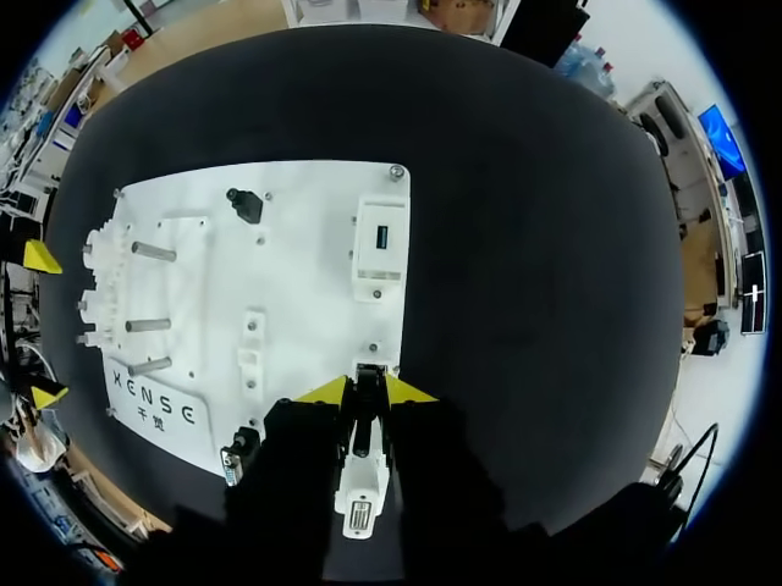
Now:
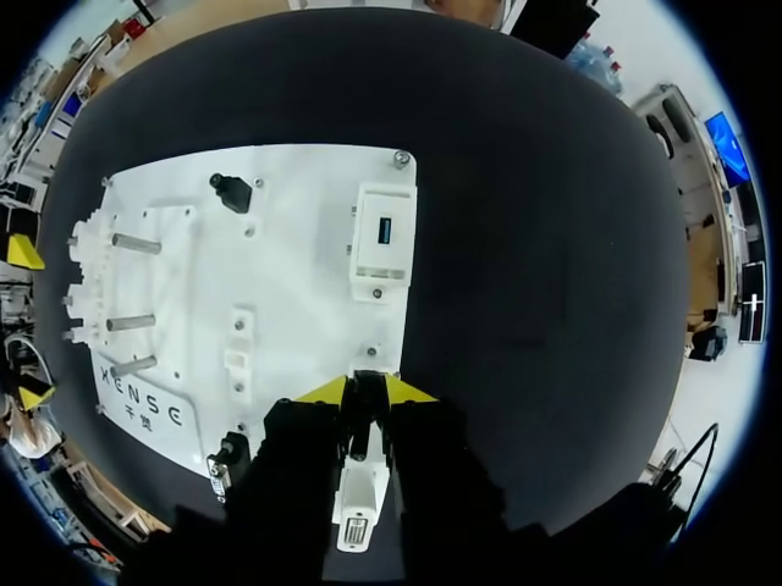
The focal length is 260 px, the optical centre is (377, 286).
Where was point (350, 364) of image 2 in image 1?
[353, 359]
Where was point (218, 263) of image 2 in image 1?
[231, 269]
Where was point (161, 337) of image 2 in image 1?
[177, 339]
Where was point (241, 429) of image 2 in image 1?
[252, 424]
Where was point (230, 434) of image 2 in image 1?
[242, 428]
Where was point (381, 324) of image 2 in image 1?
[381, 321]
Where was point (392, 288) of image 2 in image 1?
[390, 289]
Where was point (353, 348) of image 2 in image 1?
[356, 344]
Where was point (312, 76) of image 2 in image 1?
[312, 94]
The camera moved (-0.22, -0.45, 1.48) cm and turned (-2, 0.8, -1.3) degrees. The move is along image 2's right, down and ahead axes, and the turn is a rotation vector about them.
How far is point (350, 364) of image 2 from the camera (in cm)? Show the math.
In image 1: (353, 359)
Lens distortion: small
Corrected for the turn = (353, 359) rotated by (2, -0.8, 1.3) degrees = (348, 349)
Parallax in y = 349 − 364 = -15 px
Pixels from centre = 349 − 286 = 63 px
Depth = (focal length × move down − pixels from centre × move ahead) ÷ parallax = (260 × (-0.45) − 63 × 1.48) ÷ (-15) = (-117 − 93.24) ÷ (-15) = -210.24 ÷ (-15) = 14.0 cm
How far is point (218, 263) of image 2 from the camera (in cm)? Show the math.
In image 1: (231, 269)
Lens distortion: too large to triangulate
Estimated depth ≈ 13.3 cm
